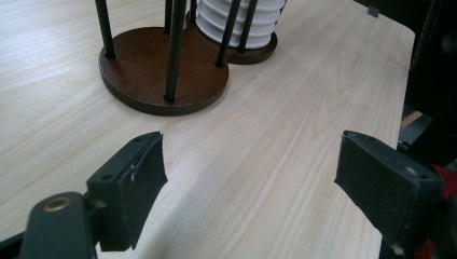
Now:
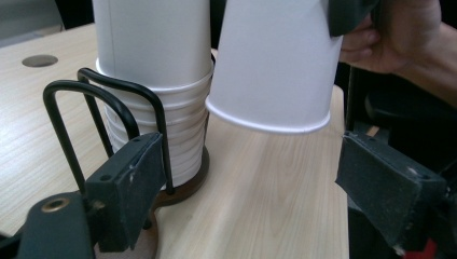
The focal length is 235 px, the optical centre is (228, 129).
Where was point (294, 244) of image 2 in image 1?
[347, 123]
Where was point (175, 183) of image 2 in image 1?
[247, 44]
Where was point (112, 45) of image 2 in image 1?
out of view
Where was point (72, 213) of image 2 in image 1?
on the gripper
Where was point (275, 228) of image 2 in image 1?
[331, 107]
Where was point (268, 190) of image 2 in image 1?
[328, 81]
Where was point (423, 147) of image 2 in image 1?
out of view
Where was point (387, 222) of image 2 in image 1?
on the gripper
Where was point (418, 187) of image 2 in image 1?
on the gripper
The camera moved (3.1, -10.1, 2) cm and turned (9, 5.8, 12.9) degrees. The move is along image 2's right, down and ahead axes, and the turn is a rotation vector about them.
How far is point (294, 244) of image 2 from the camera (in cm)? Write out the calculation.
In image 1: (347, 123)
Lens distortion: small
Corrected for the turn = (347, 123) rotated by (-9, -5.8, -12.9) degrees = (319, 136)
Disparity in y = 136 − 244 = -108 px
Pixels from centre = 136 − 129 = 7 px
Depth = (focal length × move down − pixels from centre × move ahead) / disparity = (235 × (-10.1) − 7 × 2) / (-108) = (-2373.5 − 14) / (-108) = -2387.5 / (-108) = 22.1 cm
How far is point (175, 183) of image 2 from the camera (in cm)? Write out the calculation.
In image 1: (247, 44)
Lens distortion: small
Corrected for the turn = (247, 44) rotated by (-9, -5.8, -12.9) degrees = (208, 84)
Disparity in y = 84 − 183 = -99 px
Pixels from centre = 84 − 129 = -45 px
Depth = (focal length × move down − pixels from centre × move ahead) / disparity = (235 × (-10.1) − (-45) × 2) / (-99) = (-2373.5 − (-90)) / (-99) = -2283.5 / (-99) = 23.1 cm
